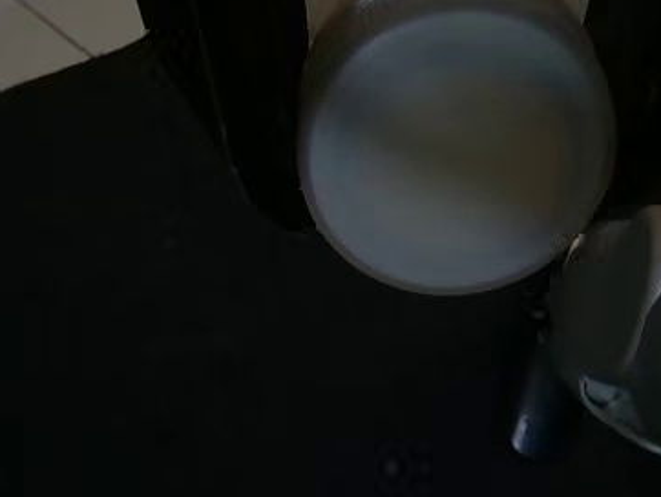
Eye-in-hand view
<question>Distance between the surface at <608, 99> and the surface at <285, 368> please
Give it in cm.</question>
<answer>Looks like 50.2cm.</answer>
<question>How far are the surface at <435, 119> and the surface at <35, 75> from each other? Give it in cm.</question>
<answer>About 78.7cm.</answer>
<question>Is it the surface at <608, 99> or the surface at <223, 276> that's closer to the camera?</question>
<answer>The surface at <608, 99>, I think.</answer>
